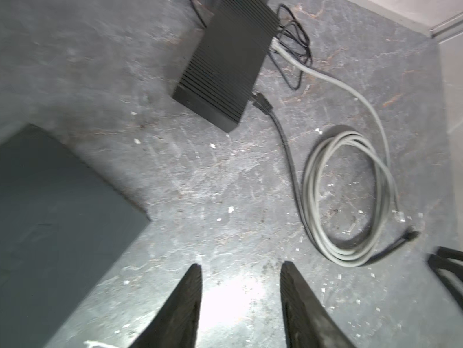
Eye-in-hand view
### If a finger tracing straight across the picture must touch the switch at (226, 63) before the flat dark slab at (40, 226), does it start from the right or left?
right

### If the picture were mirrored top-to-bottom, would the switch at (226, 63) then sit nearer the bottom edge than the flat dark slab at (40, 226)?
yes

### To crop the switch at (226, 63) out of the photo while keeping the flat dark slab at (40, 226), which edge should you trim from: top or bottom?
top

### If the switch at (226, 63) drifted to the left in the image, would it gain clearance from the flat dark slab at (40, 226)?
no

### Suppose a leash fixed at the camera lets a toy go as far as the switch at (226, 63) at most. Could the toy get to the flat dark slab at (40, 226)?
yes

